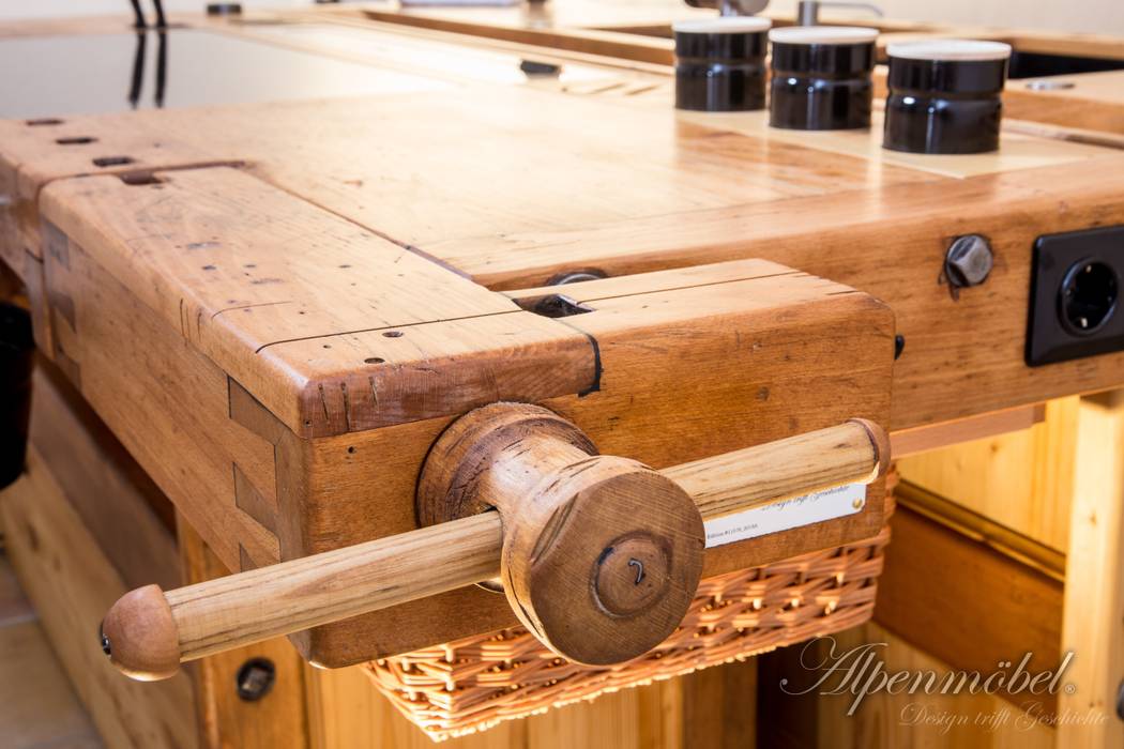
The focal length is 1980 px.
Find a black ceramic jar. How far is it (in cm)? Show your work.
Location: (945, 96)
Edge pixels: (882, 138), (1009, 52)
Span in pixels = sqrt((1009 - 882)^2 + (138 - 52)^2) = 153 px
Physical span: about 11.3 cm
Depth = focal length * physical span / span in pixels = 1980 * 11.3 / 153 = 146.2 cm
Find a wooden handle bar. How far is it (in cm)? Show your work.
Location: (439, 560)
Edge pixels: (102, 643), (882, 441)
Span in pixels = sqrt((882 - 102)^2 + (643 - 441)^2) = 806 px
Physical span: about 36.6 cm
Depth = focal length * physical span / span in pixels = 1980 * 36.6 / 806 = 89.9 cm
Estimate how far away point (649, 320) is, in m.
1.046
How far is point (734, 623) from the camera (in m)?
1.356
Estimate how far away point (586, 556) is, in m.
0.912
